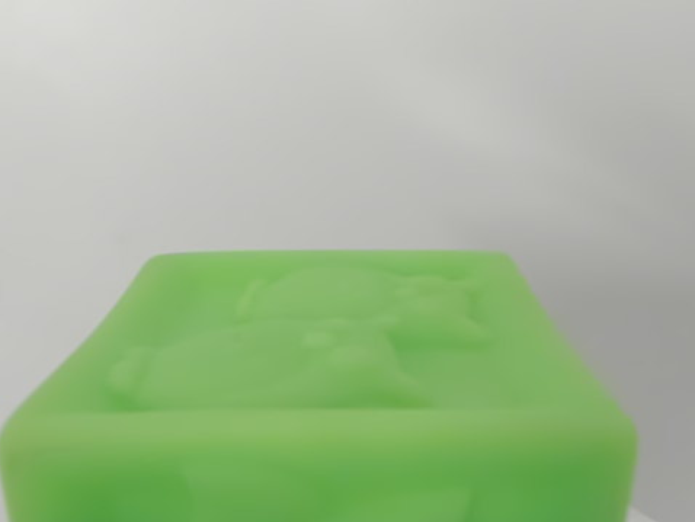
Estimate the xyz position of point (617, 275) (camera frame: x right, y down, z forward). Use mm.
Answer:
(88, 5, 243)

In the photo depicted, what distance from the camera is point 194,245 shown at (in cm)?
23.9

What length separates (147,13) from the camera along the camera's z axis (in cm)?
21.8

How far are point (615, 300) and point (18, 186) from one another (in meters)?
0.20

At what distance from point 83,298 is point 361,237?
0.309 ft

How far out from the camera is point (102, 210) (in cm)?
23.5

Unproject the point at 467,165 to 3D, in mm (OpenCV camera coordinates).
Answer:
(38, -30, 232)

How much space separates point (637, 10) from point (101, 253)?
0.595 ft

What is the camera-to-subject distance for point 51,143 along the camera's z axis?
9.00 inches

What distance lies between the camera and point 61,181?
0.23m

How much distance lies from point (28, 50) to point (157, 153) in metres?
0.05

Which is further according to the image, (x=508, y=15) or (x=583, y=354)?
(x=583, y=354)

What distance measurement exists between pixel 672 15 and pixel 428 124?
0.08 meters

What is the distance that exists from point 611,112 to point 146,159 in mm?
145

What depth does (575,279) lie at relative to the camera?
0.24m

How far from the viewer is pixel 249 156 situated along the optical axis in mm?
230

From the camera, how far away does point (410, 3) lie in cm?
21.8

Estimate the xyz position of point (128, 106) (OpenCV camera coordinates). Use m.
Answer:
(-0.067, -0.047, 0.226)

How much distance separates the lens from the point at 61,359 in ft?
0.82

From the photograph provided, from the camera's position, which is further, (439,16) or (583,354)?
(583,354)

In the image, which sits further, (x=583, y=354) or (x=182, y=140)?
(x=583, y=354)
